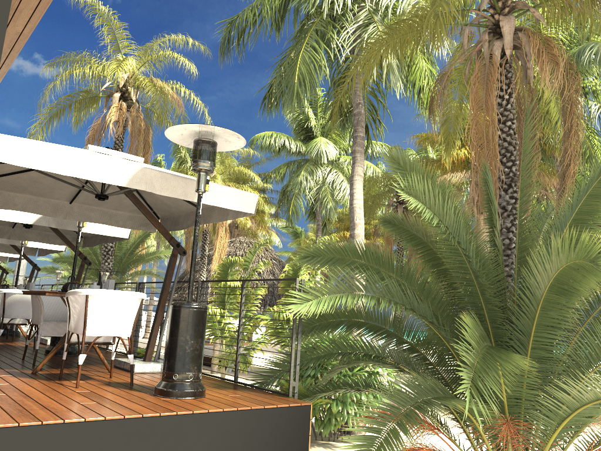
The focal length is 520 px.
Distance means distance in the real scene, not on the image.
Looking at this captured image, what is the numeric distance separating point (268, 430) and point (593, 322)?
2.97 metres

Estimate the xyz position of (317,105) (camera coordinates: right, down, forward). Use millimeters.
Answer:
(1014, -6671, 31536)

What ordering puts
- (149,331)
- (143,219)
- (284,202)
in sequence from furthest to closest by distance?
(149,331) → (284,202) → (143,219)

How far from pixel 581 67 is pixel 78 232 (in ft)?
55.3

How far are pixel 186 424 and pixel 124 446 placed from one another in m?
0.42

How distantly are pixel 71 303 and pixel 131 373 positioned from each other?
787 millimetres

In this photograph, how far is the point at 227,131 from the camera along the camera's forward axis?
14.3 feet

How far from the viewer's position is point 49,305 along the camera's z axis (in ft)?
19.5

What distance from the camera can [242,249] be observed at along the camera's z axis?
24250 millimetres

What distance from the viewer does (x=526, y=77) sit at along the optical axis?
27.9ft

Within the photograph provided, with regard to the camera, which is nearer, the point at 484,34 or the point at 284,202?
the point at 484,34

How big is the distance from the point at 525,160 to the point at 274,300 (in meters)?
18.0

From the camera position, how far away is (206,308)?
13.8 feet

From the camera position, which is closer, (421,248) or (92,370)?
(92,370)

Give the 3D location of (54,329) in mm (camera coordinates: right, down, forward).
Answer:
(-2591, 1195, 5477)

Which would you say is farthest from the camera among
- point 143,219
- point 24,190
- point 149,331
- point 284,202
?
point 149,331

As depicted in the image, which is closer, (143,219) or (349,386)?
(349,386)

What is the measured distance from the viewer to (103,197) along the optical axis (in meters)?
5.47

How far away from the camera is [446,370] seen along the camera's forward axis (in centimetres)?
571

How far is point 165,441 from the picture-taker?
3.35 m

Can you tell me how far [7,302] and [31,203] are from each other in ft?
5.32

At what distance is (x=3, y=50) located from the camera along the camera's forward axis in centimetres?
497

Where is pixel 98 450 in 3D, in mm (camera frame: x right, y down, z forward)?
(-1198, 1393, 3091)
